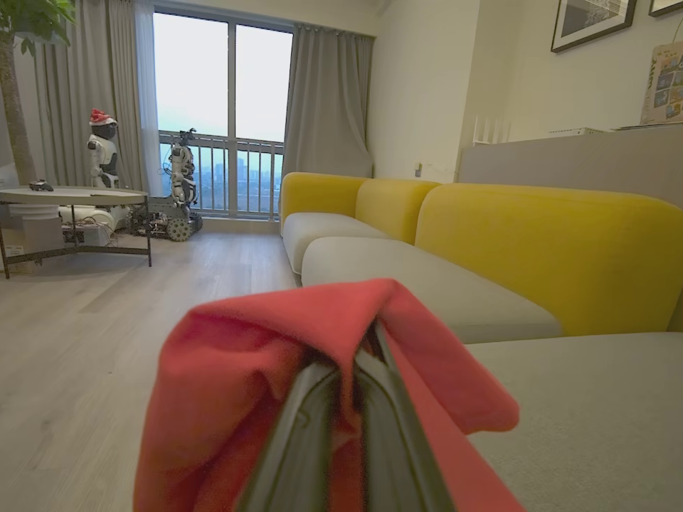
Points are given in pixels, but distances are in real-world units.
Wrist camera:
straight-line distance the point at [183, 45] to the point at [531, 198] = 3784 millimeters
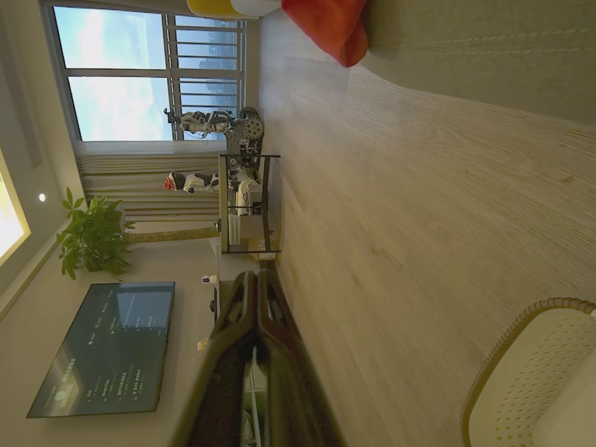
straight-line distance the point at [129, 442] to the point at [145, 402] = 218 millimeters
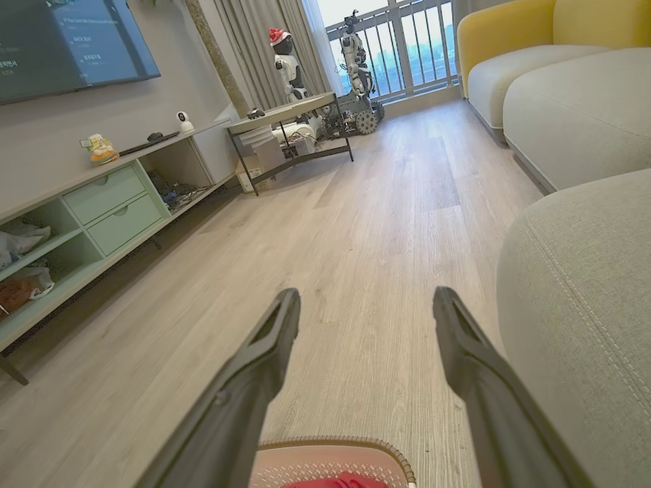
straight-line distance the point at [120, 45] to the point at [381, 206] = 1982 millimeters
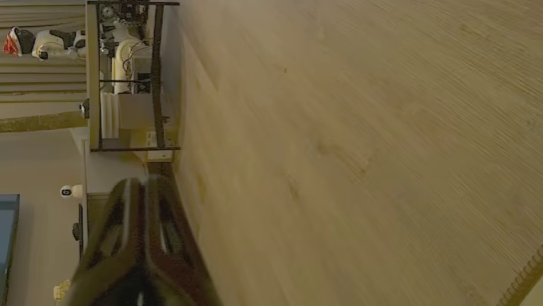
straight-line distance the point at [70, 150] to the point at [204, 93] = 1538 millimeters
